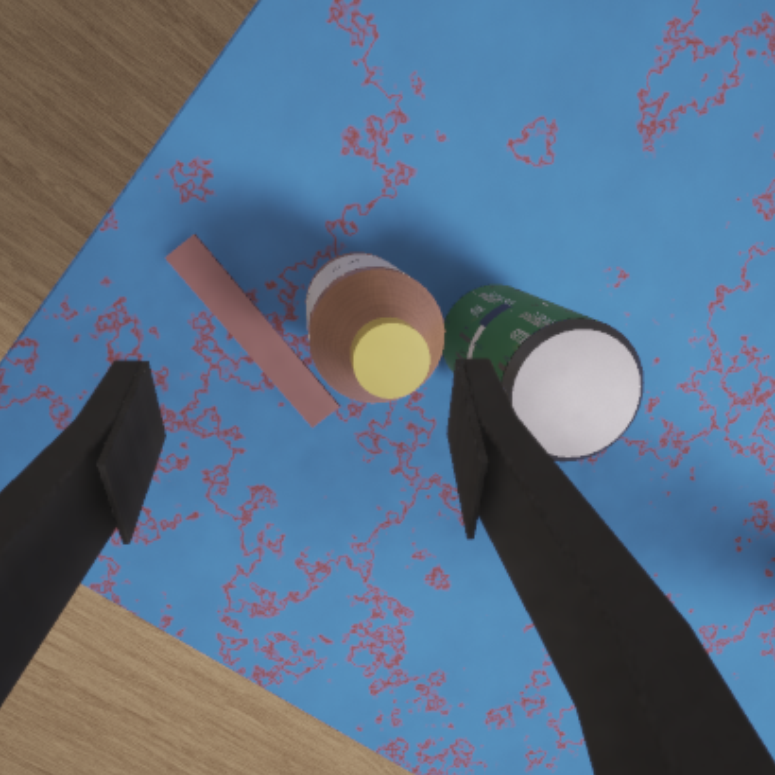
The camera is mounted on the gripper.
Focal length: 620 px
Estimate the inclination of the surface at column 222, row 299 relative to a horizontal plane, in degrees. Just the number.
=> 0
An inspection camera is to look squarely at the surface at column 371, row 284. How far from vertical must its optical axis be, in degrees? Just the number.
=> 57
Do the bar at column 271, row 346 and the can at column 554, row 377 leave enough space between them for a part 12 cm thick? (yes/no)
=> no
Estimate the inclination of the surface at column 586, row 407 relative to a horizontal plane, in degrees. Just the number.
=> 0
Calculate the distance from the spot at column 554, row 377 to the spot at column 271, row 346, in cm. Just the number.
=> 17
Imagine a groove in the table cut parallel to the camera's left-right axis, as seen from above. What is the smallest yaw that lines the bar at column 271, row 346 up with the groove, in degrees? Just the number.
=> 53
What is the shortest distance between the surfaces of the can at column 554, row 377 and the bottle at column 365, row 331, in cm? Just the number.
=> 2
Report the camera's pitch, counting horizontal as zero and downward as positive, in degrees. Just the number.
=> 71
